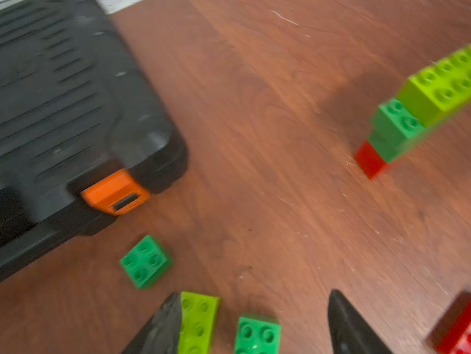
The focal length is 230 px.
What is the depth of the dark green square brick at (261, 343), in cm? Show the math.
Actual size ≈ 3.2 cm
Edge pixels: (235, 341), (279, 345)
Size in pixels = √((279 - 235)² + (345 - 341)²) = 44 px
Distance = focal length × actual size / size in pixels = 230 × 3.2 / 44 = 16.7 cm
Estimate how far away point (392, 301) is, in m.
0.214
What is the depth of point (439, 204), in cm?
24.7
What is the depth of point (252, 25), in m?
0.369
